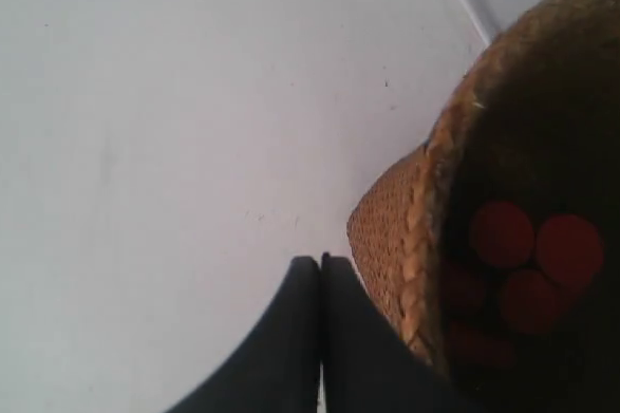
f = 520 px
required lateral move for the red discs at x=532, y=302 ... right
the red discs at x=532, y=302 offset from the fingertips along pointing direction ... 0.209 m
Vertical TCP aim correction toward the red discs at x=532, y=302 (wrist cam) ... down
